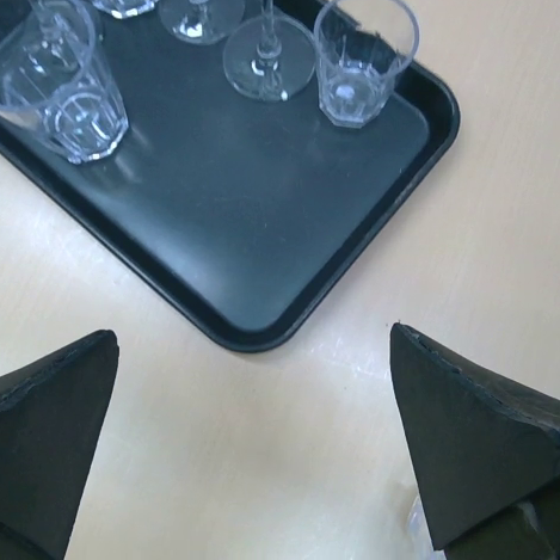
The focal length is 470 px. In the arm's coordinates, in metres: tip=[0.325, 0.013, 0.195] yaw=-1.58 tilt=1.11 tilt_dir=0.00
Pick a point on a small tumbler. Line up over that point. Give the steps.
Small tumbler: at (363, 57)
Where the gripper would land: (268, 366)
Gap right in the picture ≈ 0.072 m
Gap up in the picture ≈ 0.214 m
Picture right, in the arm's axes = (cos(yaw), sin(yaw)) = (cos(-1.58), sin(-1.58)) = (-0.009, -1.000)
Picture up, in the arm's axes = (-sin(yaw), cos(yaw)) = (1.000, -0.009)
Move = gap right × picture right + gap up × picture up = 0.072 × (-0.009, -1.000) + 0.214 × (1.000, -0.009) = (0.213, -0.074) m
New position = tip + move = (0.325, 0.013) + (0.213, -0.074) = (0.538, -0.061) m
Distance to move = √(0.213² + (-0.074)²) = 0.225 m
Lined up already (within 0.02 m)? 0.225 ≥ 0.02, so no
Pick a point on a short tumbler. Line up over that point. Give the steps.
Short tumbler: at (29, 59)
Where the gripper would land: (268, 366)
Gap right in the picture ≈ -0.165 m
Gap up in the picture ≈ 0.212 m
Picture right, in the arm's axes = (cos(yaw), sin(yaw)) = (cos(-1.58), sin(-1.58)) = (-0.009, -1.000)
Picture up, in the arm's axes = (-sin(yaw), cos(yaw)) = (1.000, -0.009)
Move = gap right × picture right + gap up × picture up = -0.165 × (-0.009, -1.000) + 0.212 × (1.000, -0.009) = (0.213, 0.163) m
New position = tip + move = (0.325, 0.013) + (0.213, 0.163) = (0.538, 0.176) m
Distance to move = √(0.213² + 0.163²) = 0.268 m
Lined up already (within 0.02 m)? 0.268 ≥ 0.02, so no
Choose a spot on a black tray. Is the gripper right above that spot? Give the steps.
Black tray: at (240, 202)
Where the gripper would land: (268, 366)
Gap right in the picture ≈ -0.018 m
Gap up in the picture ≈ 0.116 m
Picture right, in the arm's axes = (cos(yaw), sin(yaw)) = (cos(-1.58), sin(-1.58)) = (-0.009, -1.000)
Picture up, in the arm's axes = (-sin(yaw), cos(yaw)) = (1.000, -0.009)
Move = gap right × picture right + gap up × picture up = -0.018 × (-0.009, -1.000) + 0.116 × (1.000, -0.009) = (0.116, 0.017) m
New position = tip + move = (0.325, 0.013) + (0.116, 0.017) = (0.441, 0.030) m
Distance to move = √(0.116² + 0.017²) = 0.117 m
Lined up (within 0.02 m)? 0.117 ≥ 0.02, so no
